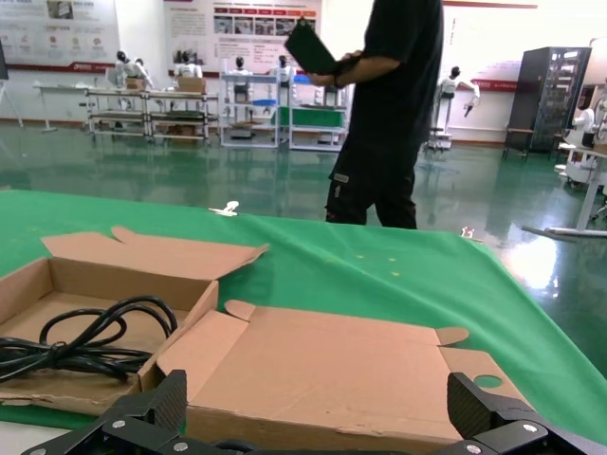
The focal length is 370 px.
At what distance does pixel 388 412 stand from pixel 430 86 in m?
1.283

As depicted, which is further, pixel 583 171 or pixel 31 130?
pixel 31 130

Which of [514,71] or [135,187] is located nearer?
[135,187]

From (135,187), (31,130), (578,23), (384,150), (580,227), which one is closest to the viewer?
(384,150)

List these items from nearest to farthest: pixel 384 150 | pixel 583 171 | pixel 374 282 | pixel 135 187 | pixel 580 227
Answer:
pixel 374 282
pixel 384 150
pixel 580 227
pixel 135 187
pixel 583 171

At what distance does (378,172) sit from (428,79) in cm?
37.0

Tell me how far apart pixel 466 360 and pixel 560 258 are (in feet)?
8.864

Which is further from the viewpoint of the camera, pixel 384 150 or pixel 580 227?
pixel 580 227

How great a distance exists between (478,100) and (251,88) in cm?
359.1

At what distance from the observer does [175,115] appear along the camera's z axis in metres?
5.664

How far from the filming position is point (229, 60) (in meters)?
6.052

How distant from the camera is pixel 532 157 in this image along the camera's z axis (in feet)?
18.682

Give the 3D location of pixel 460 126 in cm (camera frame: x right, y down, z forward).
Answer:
(256.2, -169.3, 610.4)

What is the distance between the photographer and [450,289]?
1.972ft

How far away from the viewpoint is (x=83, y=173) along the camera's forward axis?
3886 millimetres

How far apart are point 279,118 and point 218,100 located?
1038mm

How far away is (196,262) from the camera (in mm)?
583

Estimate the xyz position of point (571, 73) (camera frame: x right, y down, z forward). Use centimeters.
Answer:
(380.8, -222.7, 525.3)

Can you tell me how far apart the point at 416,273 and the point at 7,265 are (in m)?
0.676

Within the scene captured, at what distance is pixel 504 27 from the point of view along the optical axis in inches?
218.89

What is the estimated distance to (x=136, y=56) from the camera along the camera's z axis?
5.978m

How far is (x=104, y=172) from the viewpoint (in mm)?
3965

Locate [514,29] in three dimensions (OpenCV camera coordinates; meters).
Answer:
(3.168, -3.017, 5.559)
